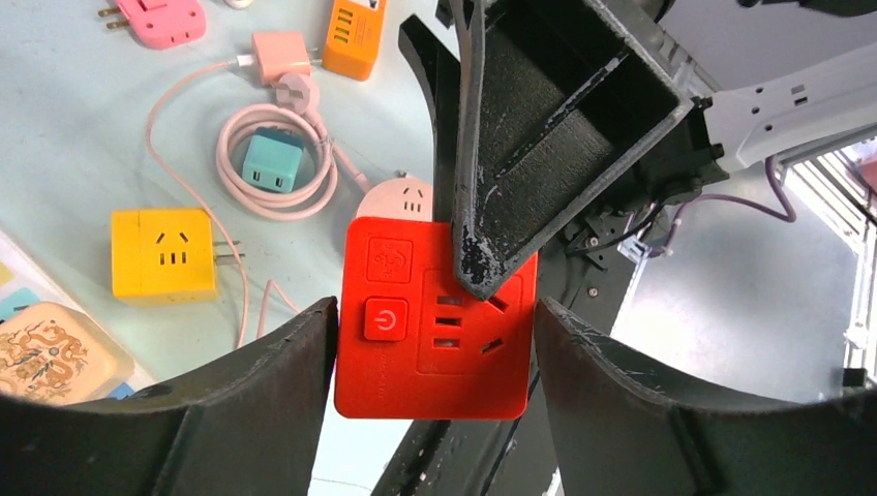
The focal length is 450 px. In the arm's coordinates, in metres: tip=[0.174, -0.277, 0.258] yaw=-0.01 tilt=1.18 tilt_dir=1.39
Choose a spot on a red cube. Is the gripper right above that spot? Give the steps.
Red cube: pixel (414, 382)
Going straight down, the gripper lands at: (436, 305)
Offset right in the picture ≈ -0.011 m
Offset up in the picture ≈ -0.024 m
Picture right, in the arm's axes = (cos(yaw), sin(yaw)) = (cos(-0.01), sin(-0.01)) = (1.000, -0.010)
Picture up, in the arm's axes = (-sin(yaw), cos(yaw)) = (0.010, 1.000)
Move = offset right × picture right + offset up × picture up = -0.011 × (1.000, -0.010) + (-0.024) × (0.010, 1.000) = (-0.011, -0.024) m
Goal = tip + move = (0.174, -0.277) + (-0.011, -0.024) = (0.163, -0.301) m
Distance to move = √((-0.011)² + (-0.024)²) = 0.026 m
Lined up (within 0.02 m)? 0.026 ≥ 0.02, so no
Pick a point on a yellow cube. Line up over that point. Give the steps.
Yellow cube: pixel (163, 255)
Going straight down, the gripper lands at: (436, 305)
Offset right in the picture ≈ -0.119 m
Offset up in the picture ≈ 0.053 m
Picture right, in the arm's axes = (cos(yaw), sin(yaw)) = (cos(-0.01), sin(-0.01)) = (1.000, -0.010)
Picture up, in the arm's axes = (-sin(yaw), cos(yaw)) = (0.010, 1.000)
Move = offset right × picture right + offset up × picture up = -0.119 × (1.000, -0.010) + 0.053 × (0.010, 1.000) = (-0.118, 0.054) m
Goal = tip + move = (0.174, -0.277) + (-0.118, 0.054) = (0.056, -0.223) m
Distance to move = √((-0.118)² + 0.054²) = 0.130 m
Lined up already (within 0.02 m)? 0.130 ≥ 0.02, so no
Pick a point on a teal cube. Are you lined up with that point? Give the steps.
Teal cube: pixel (272, 165)
Going straight down, the gripper lands at: (436, 305)
Offset right in the picture ≈ -0.058 m
Offset up in the picture ≈ 0.140 m
Picture right, in the arm's axes = (cos(yaw), sin(yaw)) = (cos(-0.01), sin(-0.01)) = (1.000, -0.010)
Picture up, in the arm's axes = (-sin(yaw), cos(yaw)) = (0.010, 1.000)
Move = offset right × picture right + offset up × picture up = -0.058 × (1.000, -0.010) + 0.140 × (0.010, 1.000) = (-0.057, 0.141) m
Goal = tip + move = (0.174, -0.277) + (-0.057, 0.141) = (0.117, -0.136) m
Distance to move = √((-0.057)² + 0.141²) = 0.152 m
Lined up (within 0.02 m)? 0.152 ≥ 0.02, so no
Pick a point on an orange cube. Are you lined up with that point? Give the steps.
Orange cube: pixel (355, 36)
Going straight down, the gripper lands at: (436, 305)
Offset right in the picture ≈ 0.001 m
Offset up in the picture ≈ 0.286 m
Picture right, in the arm's axes = (cos(yaw), sin(yaw)) = (cos(-0.01), sin(-0.01)) = (1.000, -0.010)
Picture up, in the arm's axes = (-sin(yaw), cos(yaw)) = (0.010, 1.000)
Move = offset right × picture right + offset up × picture up = 0.001 × (1.000, -0.010) + 0.286 × (0.010, 1.000) = (0.004, 0.286) m
Goal = tip + move = (0.174, -0.277) + (0.004, 0.286) = (0.178, 0.009) m
Distance to move = √(0.004² + 0.286²) = 0.286 m
Lined up (within 0.02 m)? 0.286 ≥ 0.02, so no
